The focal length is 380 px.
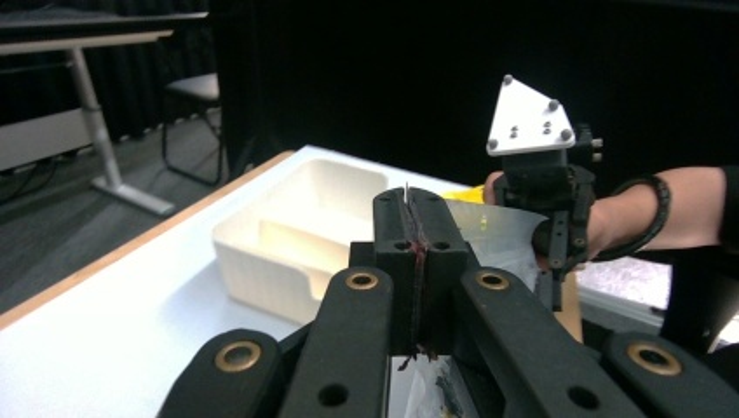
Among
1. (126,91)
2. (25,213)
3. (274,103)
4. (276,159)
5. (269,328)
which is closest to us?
(269,328)

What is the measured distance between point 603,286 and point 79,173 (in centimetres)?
244.1

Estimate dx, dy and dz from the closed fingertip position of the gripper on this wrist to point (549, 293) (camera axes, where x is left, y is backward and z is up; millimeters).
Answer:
(-111, -140, -50)

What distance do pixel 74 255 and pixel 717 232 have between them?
5.749ft

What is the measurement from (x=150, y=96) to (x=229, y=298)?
2351mm

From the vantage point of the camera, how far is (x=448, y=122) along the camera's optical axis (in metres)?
1.069

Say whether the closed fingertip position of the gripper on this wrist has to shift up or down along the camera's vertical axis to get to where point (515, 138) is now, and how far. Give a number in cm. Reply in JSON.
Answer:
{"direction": "up", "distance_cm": 5.5}

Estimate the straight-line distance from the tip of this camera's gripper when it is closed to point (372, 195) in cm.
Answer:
43.1

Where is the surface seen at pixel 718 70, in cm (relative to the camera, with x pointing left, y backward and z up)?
(-75.1, -80.3, 29.6)

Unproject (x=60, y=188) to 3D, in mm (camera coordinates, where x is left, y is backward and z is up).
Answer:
(1435, -1744, 91)

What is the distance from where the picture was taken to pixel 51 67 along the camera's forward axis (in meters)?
1.599

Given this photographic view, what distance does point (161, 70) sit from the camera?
2311 millimetres

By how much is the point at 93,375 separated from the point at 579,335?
0.507m

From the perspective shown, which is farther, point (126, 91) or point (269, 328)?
point (126, 91)

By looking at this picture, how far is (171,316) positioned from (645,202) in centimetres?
49.7

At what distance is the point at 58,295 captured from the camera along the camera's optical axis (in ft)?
1.377

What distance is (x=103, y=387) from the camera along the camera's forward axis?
0.327 metres

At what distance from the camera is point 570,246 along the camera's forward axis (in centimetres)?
25.8

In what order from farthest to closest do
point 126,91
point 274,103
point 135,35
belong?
point 126,91 > point 274,103 > point 135,35

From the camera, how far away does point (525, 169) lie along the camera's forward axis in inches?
10.19

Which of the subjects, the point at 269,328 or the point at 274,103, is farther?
the point at 274,103

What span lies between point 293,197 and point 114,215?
1470 millimetres

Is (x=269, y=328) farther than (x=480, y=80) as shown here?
No

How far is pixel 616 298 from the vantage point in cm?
138.0

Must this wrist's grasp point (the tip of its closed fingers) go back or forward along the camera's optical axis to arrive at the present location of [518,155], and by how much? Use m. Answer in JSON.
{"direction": "forward", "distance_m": 0.148}

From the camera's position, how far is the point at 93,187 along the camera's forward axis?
5.795ft

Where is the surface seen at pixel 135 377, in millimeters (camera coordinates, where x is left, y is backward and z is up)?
(210, -338, -152)
